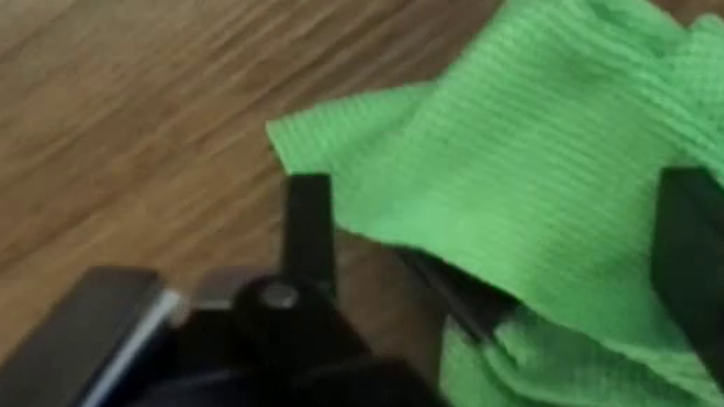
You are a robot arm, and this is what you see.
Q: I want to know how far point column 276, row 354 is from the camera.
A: It's roughly 11.0 centimetres from the lens.
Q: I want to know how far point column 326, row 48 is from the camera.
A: It's roughly 22.4 centimetres from the lens.
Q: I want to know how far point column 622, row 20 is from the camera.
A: It's roughly 17.7 centimetres from the lens.
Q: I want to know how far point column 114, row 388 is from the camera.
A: It's roughly 10.4 centimetres from the lens.
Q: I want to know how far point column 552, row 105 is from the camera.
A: It's roughly 18.1 centimetres from the lens.
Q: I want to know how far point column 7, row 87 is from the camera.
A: It's roughly 22.8 centimetres from the lens.
